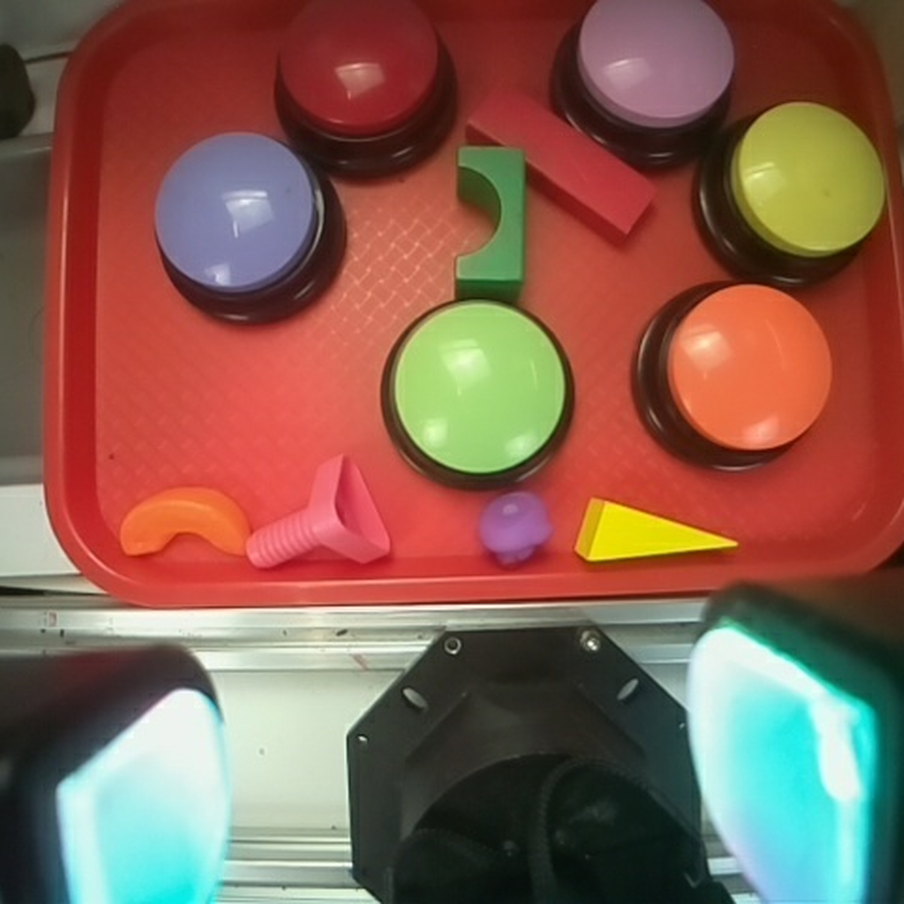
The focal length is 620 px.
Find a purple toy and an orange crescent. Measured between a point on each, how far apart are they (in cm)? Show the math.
Purple toy: pixel (515, 526), depth ~ 26.8 cm
Orange crescent: pixel (183, 522), depth ~ 27.1 cm
Difference across the image ~ 14.5 cm
Depth difference = 27.1 - 26.8 = 0.3 cm
Total distance = sqrt(difference across the image**2 + depth difference**2) = sqrt(14.5**2 + 0.3**2) = 14.5 cm
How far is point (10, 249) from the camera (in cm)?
30.8
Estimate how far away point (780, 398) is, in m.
0.26
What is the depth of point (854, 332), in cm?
29.4
